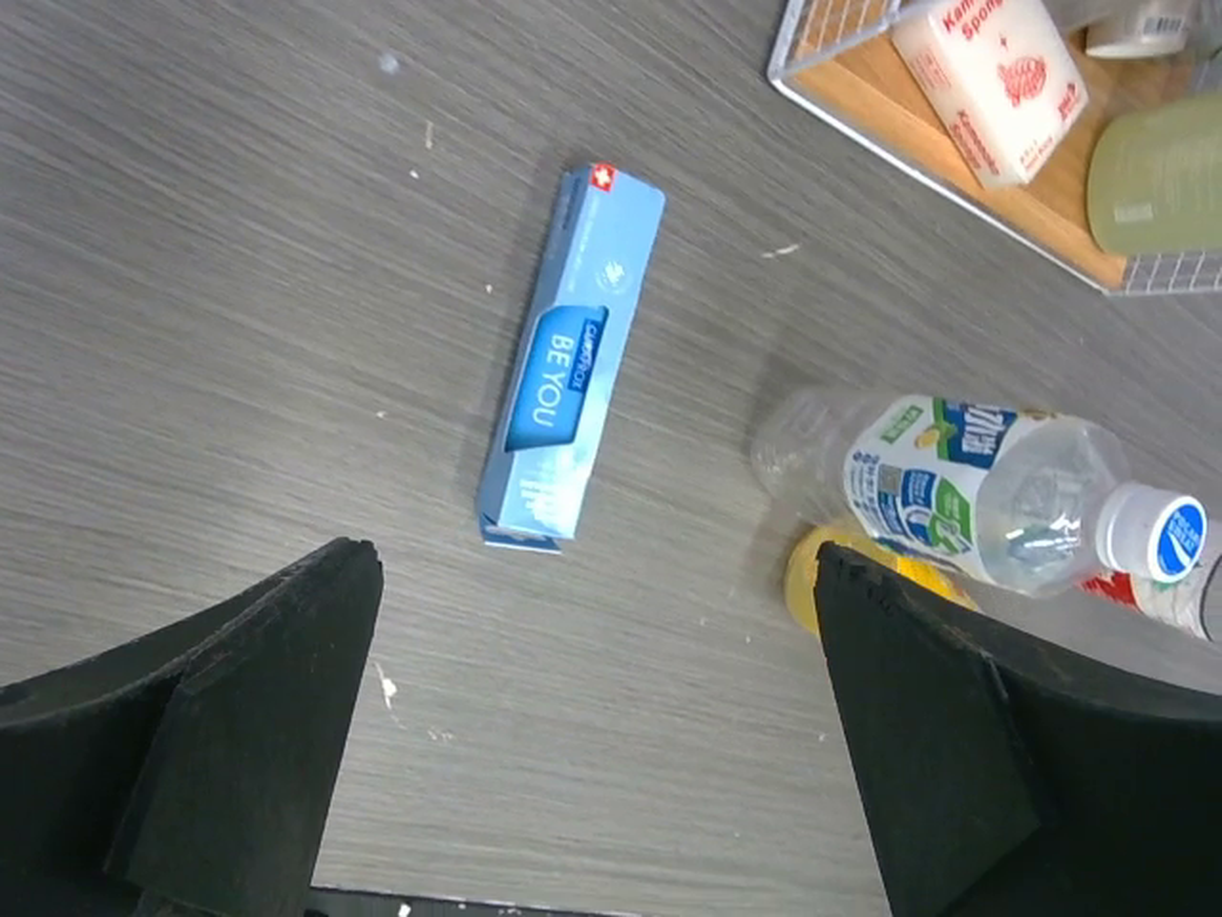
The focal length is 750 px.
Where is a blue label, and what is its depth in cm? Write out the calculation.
Pixel: (562, 358)
Edges: (537, 446), (575, 306)
Apparent size = sqrt((575 - 537)^2 + (446 - 306)^2) = 145 px
Real size: about 6.3 cm
Depth = focal length * real size / apparent size = 750 * 6.3 / 145 = 32.6 cm
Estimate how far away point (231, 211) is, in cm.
28.9
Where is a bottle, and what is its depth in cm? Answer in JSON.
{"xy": [1020, 501], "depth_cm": 26.4}
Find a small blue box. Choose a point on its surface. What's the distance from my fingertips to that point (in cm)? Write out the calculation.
Where the fingertips would meet: pixel (596, 554), depth: about 14.9 cm
Small blue box: pixel (608, 214), depth: about 31.7 cm
Forward = object depth - fingertip depth = 31.7 - 14.9 = 16.8 cm
Right of the fingertips: about 0.1 cm
Down from the fingertips: about -12.3 cm
Total distance = sqrt(forward^2 + right^2 + down^2) = sqrt(16.8^2 + 0.1^2 + (-12.3)^2) = 20.8 cm
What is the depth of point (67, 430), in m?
0.278
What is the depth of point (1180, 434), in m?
0.569
